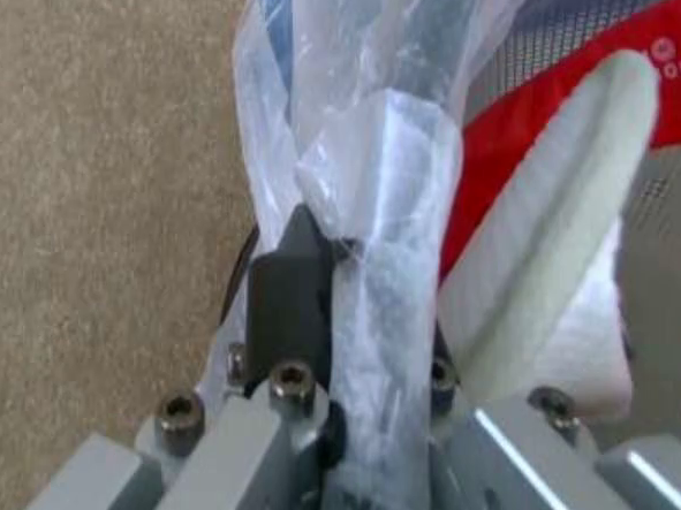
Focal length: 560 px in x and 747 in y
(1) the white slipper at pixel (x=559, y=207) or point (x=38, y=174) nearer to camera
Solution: white slipper at pixel (x=559, y=207)
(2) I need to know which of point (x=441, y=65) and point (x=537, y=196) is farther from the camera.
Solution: point (x=537, y=196)
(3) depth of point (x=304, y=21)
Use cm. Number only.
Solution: 15.7
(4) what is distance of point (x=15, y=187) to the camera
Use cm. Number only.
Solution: 36.9
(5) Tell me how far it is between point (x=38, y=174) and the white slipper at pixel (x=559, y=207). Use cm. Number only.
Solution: 35.7
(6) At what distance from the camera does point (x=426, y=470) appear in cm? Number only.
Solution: 10.5
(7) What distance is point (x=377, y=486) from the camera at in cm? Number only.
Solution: 10.2
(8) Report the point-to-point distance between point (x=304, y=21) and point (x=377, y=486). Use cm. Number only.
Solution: 9.9
